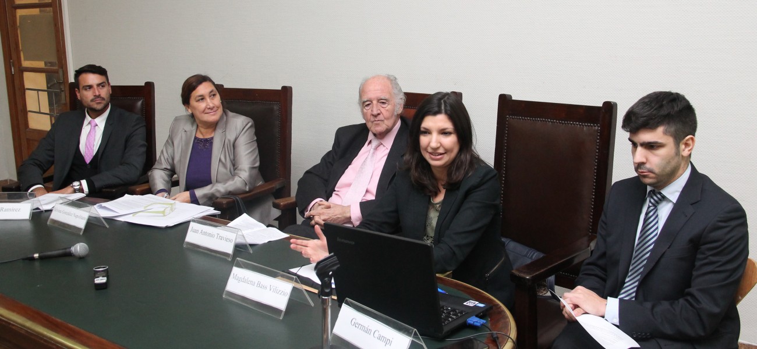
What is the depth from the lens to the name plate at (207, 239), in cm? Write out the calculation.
Opposite edges: (187, 231), (235, 245)
True span across the line of sight ≈ 16.1 cm
Span in the image = √((235 − 187)² + (245 − 231)²) = 50 px
Focal length ≈ 590 px
Distance from the camera = focal length × true span ÷ span in the image = 590 × 16.1 ÷ 50 = 190.0 cm
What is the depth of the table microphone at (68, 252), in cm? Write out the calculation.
Opposite edges: (25, 257), (88, 254)
True span across the line of sight ≈ 19.5 cm
Span in the image = √((88 − 25)² + (257 − 254)²) = 63 px
Distance from the camera = focal length × true span ÷ span in the image = 590 × 19.5 ÷ 63 = 182.6 cm
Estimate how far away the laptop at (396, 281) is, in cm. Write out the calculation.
Opposite edges: (328, 247), (490, 309)
True span across the line of sight ≈ 36.7 cm
Span in the image = √((490 − 328)² + (309 − 247)²) = 173 px
Distance from the camera = focal length × true span ÷ span in the image = 590 × 36.7 ÷ 173 = 125.2 cm
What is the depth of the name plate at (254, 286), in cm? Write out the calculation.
Opposite edges: (228, 277), (289, 297)
True span across the line of sight ≈ 15.8 cm
Span in the image = √((289 − 228)² + (297 − 277)²) = 64 px
Distance from the camera = focal length × true span ÷ span in the image = 590 × 15.8 ÷ 64 = 145.7 cm
